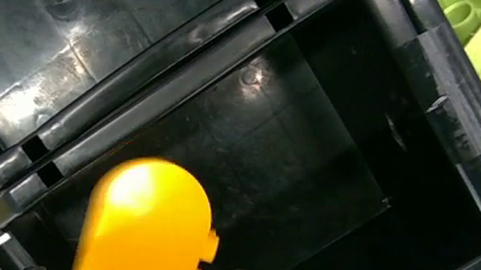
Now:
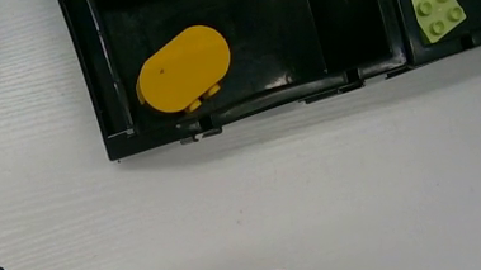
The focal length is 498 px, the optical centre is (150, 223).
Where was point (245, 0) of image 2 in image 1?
[244, 139]
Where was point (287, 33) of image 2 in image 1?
[315, 166]
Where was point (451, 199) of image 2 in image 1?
out of view
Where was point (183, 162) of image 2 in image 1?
out of view
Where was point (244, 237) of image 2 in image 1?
out of view
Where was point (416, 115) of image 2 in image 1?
out of view
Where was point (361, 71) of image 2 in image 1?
out of view
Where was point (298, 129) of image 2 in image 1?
out of view
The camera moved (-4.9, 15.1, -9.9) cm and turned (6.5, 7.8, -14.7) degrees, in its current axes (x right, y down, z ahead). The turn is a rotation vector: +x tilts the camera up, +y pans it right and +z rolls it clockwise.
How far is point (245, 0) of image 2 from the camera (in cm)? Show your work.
In image 1: (244, 139)
Lens distortion: small
With the camera's turn undone = (244, 139) rotated by (-6.5, -7.8, 14.7) degrees = (186, 214)
Disparity in y = 214 - 0 = 214 px
Pixels from centre = 214 - 223 = -9 px
Depth = (focal length * move down - pixels from centre * move ahead) / disparity = (498 * 15.1 - (-9) * (-9.9)) / 214 = (7519.8 - 89.1) / 214 = 7430.7 / 214 = 34.7 cm
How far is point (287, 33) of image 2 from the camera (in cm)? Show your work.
In image 1: (315, 166)
Lens distortion: small
With the camera's turn undone = (315, 166) rotated by (-6.5, -7.8, 14.7) degrees = (244, 257)
Disparity in y = 257 - 33 = 224 px
Pixels from centre = 257 - 223 = 34 px
Depth = (focal length * move down - pixels from centre * move ahead) / disparity = (498 * 15.1 - 34 * (-9.9)) / 224 = (7519.8 - (-336.6)) / 224 = 7856.4 / 224 = 35.1 cm
